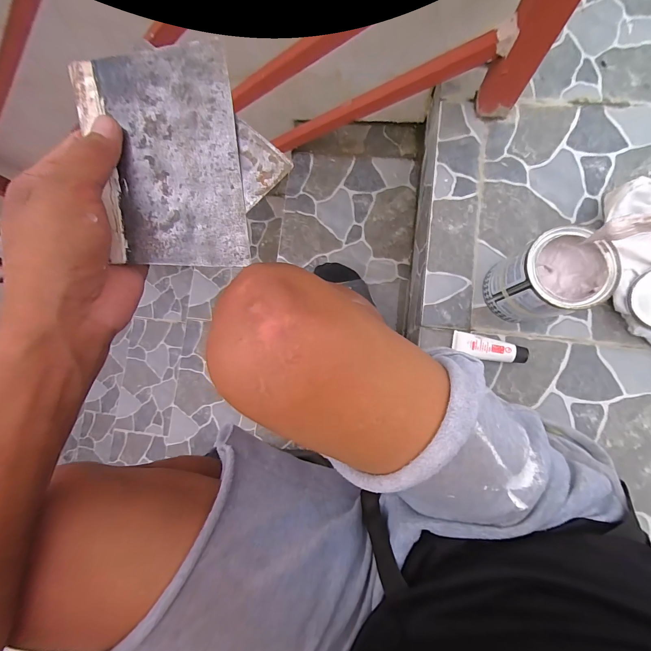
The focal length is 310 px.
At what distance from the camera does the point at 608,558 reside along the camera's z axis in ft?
0.884

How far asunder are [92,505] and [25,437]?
0.081 m

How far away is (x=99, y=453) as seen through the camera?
1.178 metres

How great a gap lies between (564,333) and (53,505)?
0.633 m

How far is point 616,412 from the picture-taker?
0.474 m

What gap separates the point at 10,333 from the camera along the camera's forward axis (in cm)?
16.3

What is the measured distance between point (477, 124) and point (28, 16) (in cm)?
72.5

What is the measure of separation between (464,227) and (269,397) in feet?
1.567

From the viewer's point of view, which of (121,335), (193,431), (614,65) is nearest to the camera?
(614,65)

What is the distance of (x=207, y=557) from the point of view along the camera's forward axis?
237 mm

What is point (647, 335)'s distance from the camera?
18.31 inches

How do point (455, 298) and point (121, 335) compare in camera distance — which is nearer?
point (455, 298)

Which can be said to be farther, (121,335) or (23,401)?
(121,335)

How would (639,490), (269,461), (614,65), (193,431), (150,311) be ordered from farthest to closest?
(150,311) → (193,431) → (614,65) → (639,490) → (269,461)

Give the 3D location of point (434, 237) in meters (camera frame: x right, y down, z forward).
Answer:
(0.183, -0.149, 0.527)

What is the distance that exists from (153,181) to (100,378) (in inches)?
50.69

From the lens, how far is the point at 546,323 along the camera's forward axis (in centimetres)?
49.8

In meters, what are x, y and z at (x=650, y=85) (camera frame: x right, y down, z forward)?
(0.530, -0.392, 0.512)

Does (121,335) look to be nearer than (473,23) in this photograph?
No

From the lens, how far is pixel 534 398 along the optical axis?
0.484 meters

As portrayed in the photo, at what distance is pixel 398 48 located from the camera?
1.811 feet

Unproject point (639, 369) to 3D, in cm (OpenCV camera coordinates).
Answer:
(47.8, 6.7, 47.8)

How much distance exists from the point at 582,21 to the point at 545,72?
0.105m
